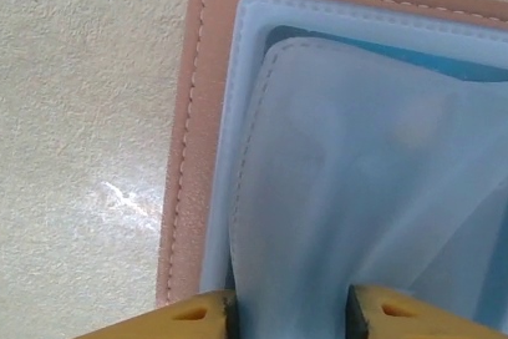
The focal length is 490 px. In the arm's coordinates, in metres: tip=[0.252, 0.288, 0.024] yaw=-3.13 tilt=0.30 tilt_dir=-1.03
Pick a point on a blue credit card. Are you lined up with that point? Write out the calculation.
Blue credit card: at (395, 52)
Where the gripper would land: (295, 309)
Gap right in the image ≈ 0.017 m
Gap up in the image ≈ 0.049 m
Image right, in the arm's axes = (cos(yaw), sin(yaw)) = (cos(-3.13), sin(-3.13)) = (-1.000, -0.012)
Image up, in the arm's axes = (-sin(yaw), cos(yaw)) = (0.012, -1.000)
Move = gap right × image right + gap up × image up = 0.017 × (-1.000, -0.012) + 0.049 × (0.012, -1.000) = (-0.016, -0.049) m
Target = tip + move = (0.252, 0.288) + (-0.016, -0.049) = (0.236, 0.239) m
Length of the move = √((-0.016)² + (-0.049)²) = 0.052 m
Lined up (within 0.02 m)? 0.052 ≥ 0.02, so no
